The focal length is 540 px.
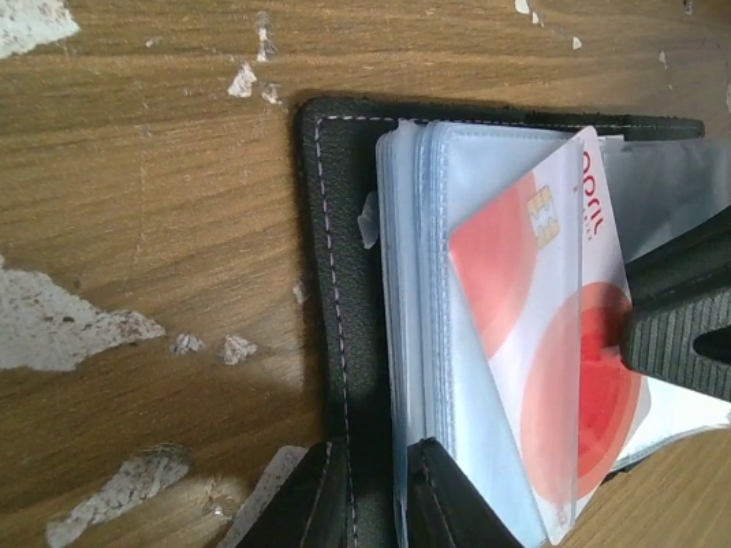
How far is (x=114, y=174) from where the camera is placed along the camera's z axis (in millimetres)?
72

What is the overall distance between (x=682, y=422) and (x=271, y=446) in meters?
0.138

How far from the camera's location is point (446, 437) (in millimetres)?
98

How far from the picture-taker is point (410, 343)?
0.095 meters

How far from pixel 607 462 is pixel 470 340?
6.5cm

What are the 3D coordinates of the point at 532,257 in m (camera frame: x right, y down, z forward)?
(0.034, -0.003, 0.109)

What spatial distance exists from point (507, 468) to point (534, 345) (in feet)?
0.084

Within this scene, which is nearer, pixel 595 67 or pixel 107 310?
pixel 107 310

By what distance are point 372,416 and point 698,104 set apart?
0.168 m

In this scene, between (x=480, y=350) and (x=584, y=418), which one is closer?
(x=480, y=350)

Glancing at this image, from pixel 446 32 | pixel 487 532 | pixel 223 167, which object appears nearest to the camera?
pixel 487 532

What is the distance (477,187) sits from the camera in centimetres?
9.8

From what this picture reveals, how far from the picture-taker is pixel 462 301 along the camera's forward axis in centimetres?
9.7

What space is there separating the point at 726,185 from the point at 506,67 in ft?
0.399

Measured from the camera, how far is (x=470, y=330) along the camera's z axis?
0.099 meters

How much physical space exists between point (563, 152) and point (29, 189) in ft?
0.319

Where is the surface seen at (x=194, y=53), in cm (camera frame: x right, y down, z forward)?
(-2.5, -3.2, 7.8)

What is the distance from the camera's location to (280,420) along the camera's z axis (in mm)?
91

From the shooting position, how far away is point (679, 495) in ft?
0.657

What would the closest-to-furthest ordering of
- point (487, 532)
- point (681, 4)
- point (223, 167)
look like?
1. point (487, 532)
2. point (223, 167)
3. point (681, 4)

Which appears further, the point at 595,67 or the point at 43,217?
the point at 595,67

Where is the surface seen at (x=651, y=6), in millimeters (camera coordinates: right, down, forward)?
(86, -80, 159)

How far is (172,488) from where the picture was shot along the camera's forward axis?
8.0 centimetres
